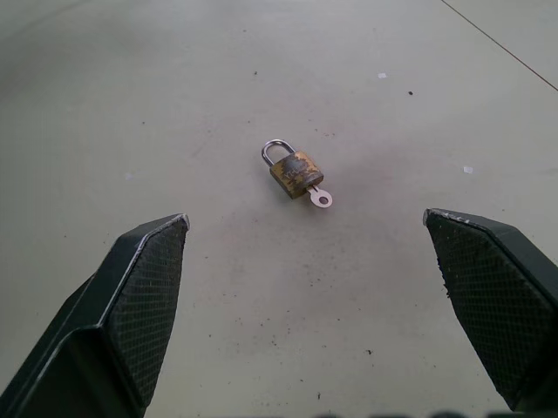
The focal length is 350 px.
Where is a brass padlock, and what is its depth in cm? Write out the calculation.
Position in the image: (295, 171)
Edge pixels: (282, 187), (312, 161)
Size in pixels = √((312 − 282)² + (187 − 161)²) = 40 px
True size ≈ 2.4 cm
Depth = focal length × true size / size in pixels = 350 × 2.4 / 40 = 21.0 cm
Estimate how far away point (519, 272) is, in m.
0.06
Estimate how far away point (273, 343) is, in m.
0.17
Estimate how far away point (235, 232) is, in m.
0.20
